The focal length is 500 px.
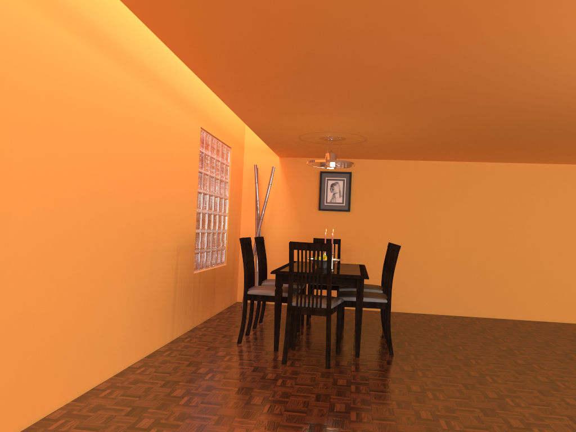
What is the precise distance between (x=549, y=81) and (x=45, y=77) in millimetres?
2461

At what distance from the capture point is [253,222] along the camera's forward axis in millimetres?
5857

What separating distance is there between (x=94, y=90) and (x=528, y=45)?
2049 millimetres

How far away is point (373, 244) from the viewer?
5.67m

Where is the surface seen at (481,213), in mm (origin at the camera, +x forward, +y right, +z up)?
(5526, 2140, 28)

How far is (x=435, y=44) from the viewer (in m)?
2.17

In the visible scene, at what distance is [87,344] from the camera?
8.37ft

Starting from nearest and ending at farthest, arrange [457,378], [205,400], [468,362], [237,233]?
1. [205,400]
2. [457,378]
3. [468,362]
4. [237,233]

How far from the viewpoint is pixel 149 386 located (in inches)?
106

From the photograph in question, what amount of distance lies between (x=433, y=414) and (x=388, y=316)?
120cm

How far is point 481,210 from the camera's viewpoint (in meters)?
5.52

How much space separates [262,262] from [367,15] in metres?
2.92

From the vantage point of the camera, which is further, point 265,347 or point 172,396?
point 265,347

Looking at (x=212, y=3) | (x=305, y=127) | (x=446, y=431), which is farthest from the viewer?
(x=305, y=127)

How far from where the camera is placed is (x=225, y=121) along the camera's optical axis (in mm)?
5014

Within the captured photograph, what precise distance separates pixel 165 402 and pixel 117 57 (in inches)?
72.5

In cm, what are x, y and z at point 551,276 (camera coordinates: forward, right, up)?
(541, 286, -66)

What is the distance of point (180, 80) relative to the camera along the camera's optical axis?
3.73 m

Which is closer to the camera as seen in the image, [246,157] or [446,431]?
[446,431]

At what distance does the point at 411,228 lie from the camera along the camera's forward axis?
5618mm

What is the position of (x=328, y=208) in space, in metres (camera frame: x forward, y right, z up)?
(5.73, 0.47, 0.08)

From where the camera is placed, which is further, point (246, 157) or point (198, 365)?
point (246, 157)

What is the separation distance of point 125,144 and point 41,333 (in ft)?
3.84
